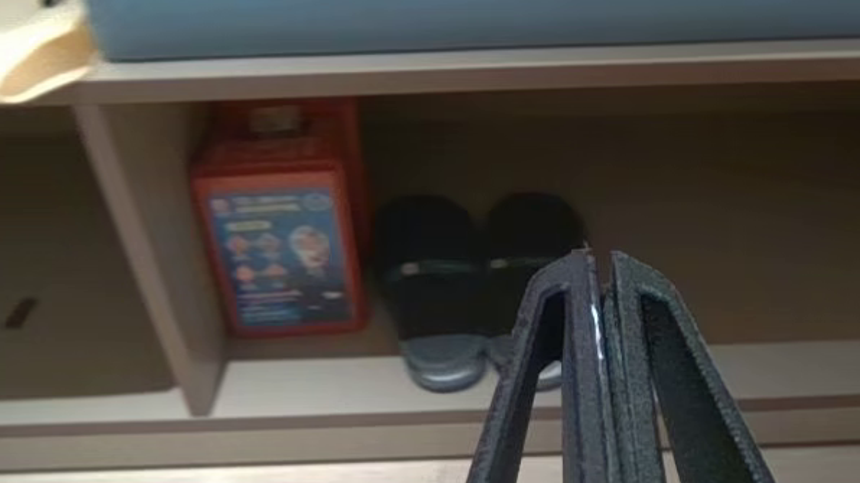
Is the slipper at (427, 261) more than 2 inches in width? Answer yes or no.
Answer:
Yes.
distance from camera to the slipper at (427, 261)? A rough figure will do.
Answer:
38 inches.
